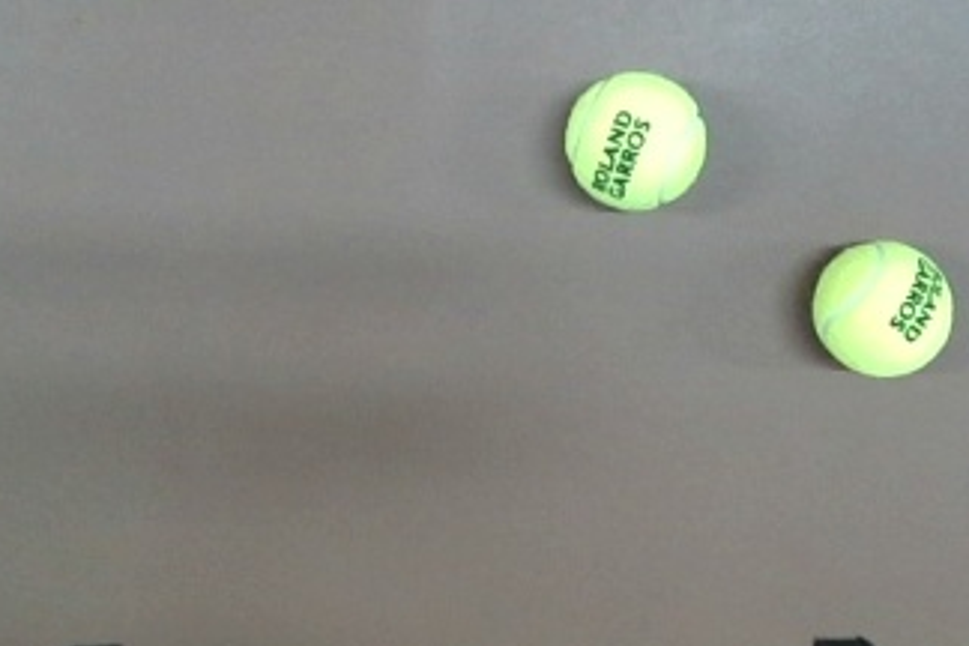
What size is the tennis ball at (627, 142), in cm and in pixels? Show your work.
True size ≈ 6.6 cm
Edges: (566, 142), (704, 142)
Size in the image = 704 - 566 = 138 px
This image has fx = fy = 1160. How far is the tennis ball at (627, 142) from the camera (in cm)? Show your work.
Distance from the camera = focal length × true size / size in the image = 1160 × 6.6 / 138 = 55.5 cm
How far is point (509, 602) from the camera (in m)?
0.642
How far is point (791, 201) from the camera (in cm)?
60.9
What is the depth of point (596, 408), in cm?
62.6
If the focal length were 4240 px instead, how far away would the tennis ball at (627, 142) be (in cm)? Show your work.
Distance from the camera = focal length × true size / size in the image = 4240 × 6.6 / 138 = 202.8 cm
